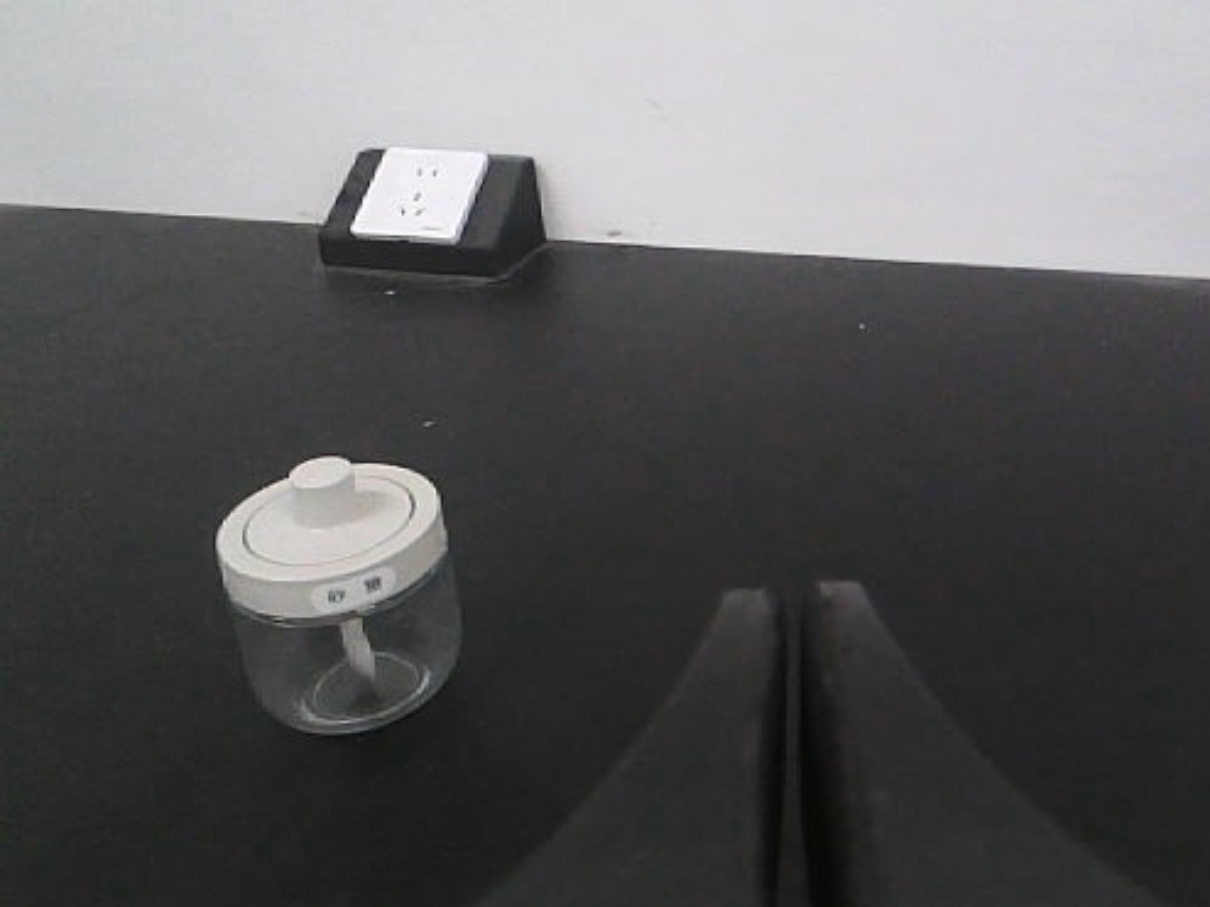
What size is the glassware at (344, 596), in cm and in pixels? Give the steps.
Actual span ≈ 10.6 cm
Edges: (311, 462), (377, 728)
Span in pixels = √((377 − 311)² + (728 − 462)²) = 274 px
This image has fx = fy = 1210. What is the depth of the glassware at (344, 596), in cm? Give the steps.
Distance from the camera = focal length × actual span / span in pixels = 1210 × 10.6 / 274 = 46.8 cm
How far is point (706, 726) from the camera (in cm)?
9.0
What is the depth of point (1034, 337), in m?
0.78
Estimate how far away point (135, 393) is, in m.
0.74
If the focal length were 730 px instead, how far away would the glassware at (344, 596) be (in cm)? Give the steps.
Distance from the camera = focal length × actual span / span in pixels = 730 × 10.6 / 274 = 28.2 cm
